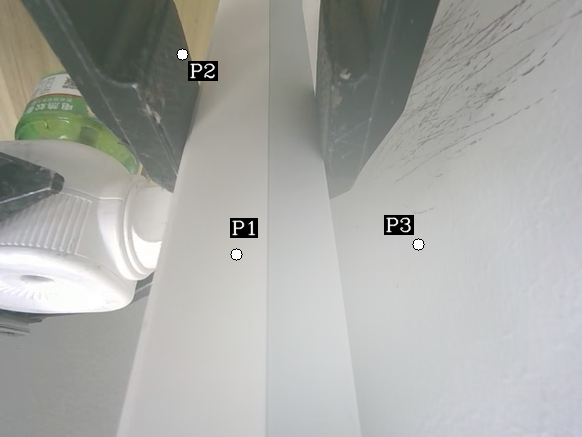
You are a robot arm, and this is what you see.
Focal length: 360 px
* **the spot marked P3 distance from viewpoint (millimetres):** 91
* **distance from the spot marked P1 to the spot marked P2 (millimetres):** 44
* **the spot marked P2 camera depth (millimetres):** 71
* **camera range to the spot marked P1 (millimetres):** 55
